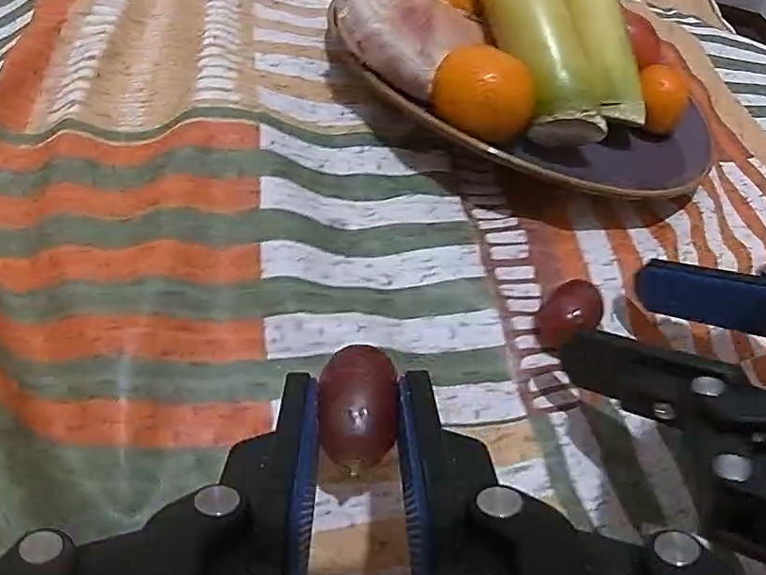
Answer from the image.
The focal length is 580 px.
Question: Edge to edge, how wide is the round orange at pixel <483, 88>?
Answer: Looks like 37 mm.

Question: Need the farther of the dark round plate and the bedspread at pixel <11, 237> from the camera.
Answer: Farther: the dark round plate

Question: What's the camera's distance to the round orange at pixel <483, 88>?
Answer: Roughly 188 mm from the viewpoint.

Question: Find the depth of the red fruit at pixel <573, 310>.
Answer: 174 mm or so.

